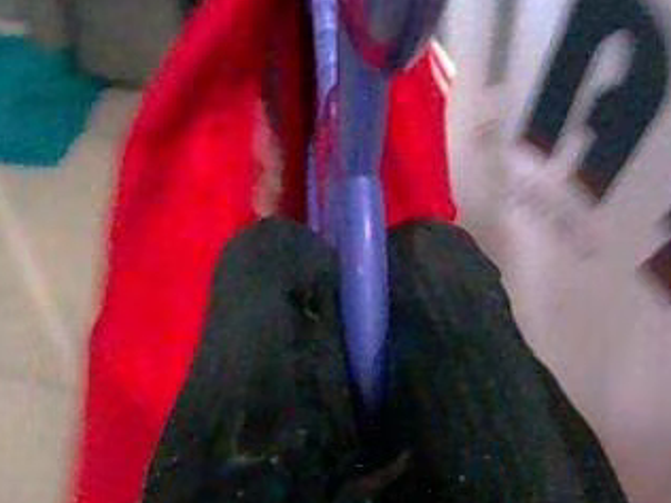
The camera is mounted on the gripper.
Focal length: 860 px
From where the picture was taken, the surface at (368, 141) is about 8.3cm away.
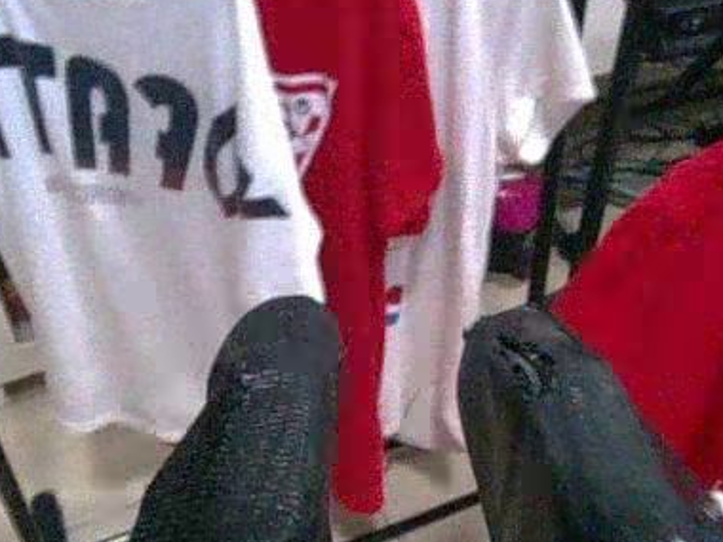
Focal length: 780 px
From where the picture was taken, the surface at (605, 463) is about 6.5cm away.
